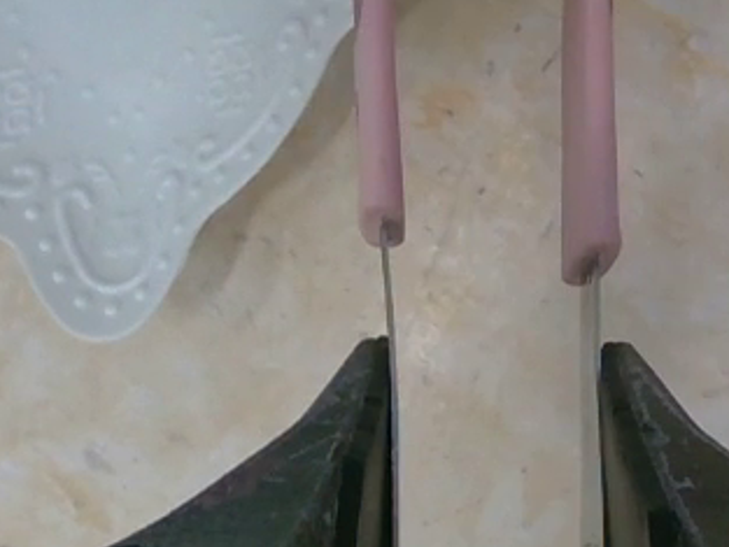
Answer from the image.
Camera distance of point (64, 457) (centimetres)? Just the number.
29.0
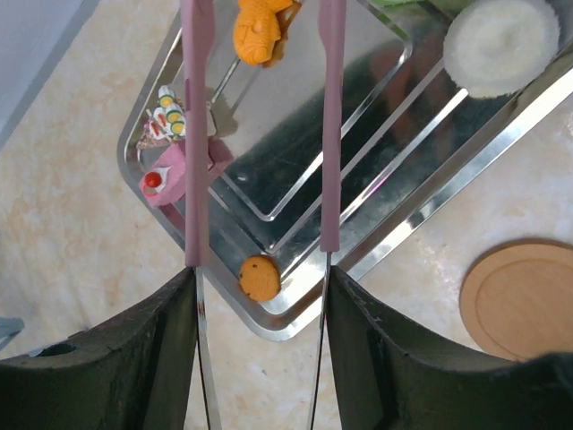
Camera distance of the pink cake slice located at (173, 175) (centimetres)? Just the number.
33.0
